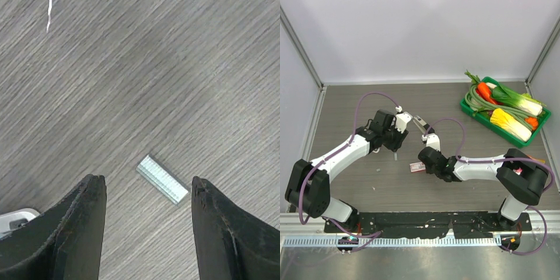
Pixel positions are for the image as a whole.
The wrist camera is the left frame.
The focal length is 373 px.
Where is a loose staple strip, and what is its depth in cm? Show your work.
Position in the image: (163, 179)
Opposite edges: (141, 161), (182, 198)
Apparent size = √((182 − 141)² + (198 − 161)²) = 55 px
True size ≈ 3.6 cm
Distance = focal length × true size ÷ apparent size = 373 × 3.6 ÷ 55 = 24.4 cm
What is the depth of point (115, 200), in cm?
24.3
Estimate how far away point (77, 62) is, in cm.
22.8
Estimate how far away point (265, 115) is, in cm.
22.8
